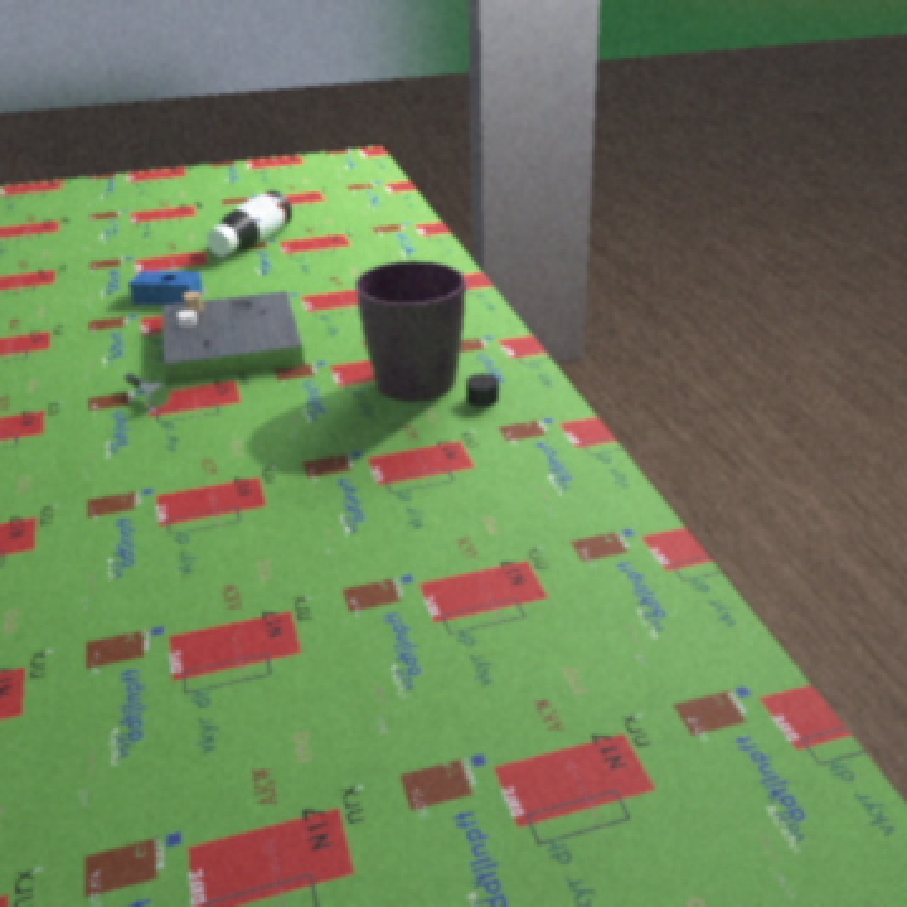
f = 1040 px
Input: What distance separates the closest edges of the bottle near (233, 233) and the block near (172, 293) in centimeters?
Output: 7.4 centimetres
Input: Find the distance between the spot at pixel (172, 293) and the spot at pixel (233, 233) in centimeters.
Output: 12.1 centimetres
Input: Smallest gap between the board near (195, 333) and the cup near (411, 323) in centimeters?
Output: 6.6 centimetres
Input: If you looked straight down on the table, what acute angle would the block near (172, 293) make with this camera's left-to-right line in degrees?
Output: 7°
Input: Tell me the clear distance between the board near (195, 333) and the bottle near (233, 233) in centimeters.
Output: 13.0 centimetres
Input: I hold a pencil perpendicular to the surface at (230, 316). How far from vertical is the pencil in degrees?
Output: 3°
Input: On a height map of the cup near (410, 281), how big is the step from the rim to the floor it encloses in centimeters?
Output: 8.9 centimetres
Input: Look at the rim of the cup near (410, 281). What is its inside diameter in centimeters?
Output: 8.3 centimetres
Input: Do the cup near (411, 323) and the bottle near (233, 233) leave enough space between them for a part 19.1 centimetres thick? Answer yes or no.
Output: Yes
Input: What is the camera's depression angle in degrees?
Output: 33°
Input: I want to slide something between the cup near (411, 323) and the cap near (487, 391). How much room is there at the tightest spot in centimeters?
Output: 1.4 centimetres
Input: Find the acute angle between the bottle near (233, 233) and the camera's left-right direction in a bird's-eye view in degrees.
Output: 65°
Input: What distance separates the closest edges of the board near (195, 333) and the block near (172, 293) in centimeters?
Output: 3.4 centimetres
